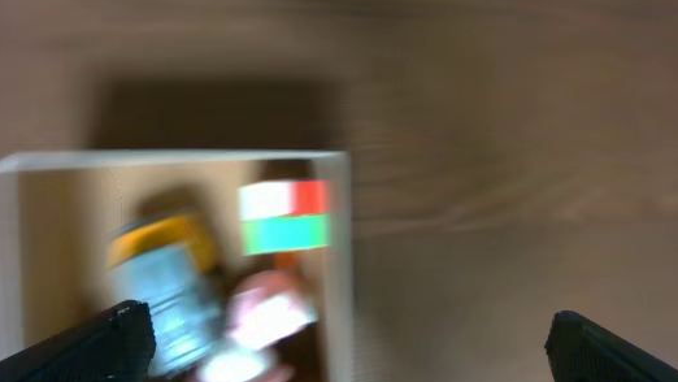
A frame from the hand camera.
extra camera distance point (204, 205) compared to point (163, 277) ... 2.8 inches.
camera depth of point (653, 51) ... 16.0 inches.
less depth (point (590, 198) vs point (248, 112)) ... Point (248, 112).
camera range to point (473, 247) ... 15.2 inches.
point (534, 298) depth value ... 15.8 inches.
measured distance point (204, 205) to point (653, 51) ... 17.8 inches.
